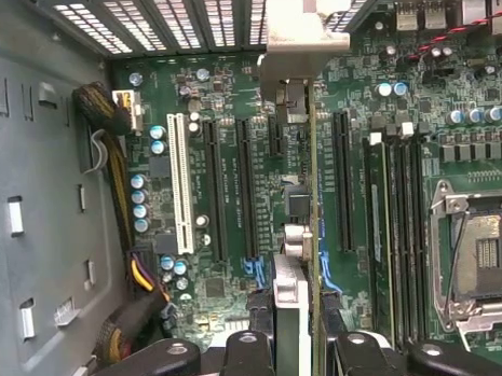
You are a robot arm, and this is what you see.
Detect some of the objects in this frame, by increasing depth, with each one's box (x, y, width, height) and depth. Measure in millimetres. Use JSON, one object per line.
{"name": "black cable bundle", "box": [72, 82, 62, 169], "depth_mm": 198}
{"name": "black cable bundle", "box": [94, 291, 73, 76], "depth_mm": 204}

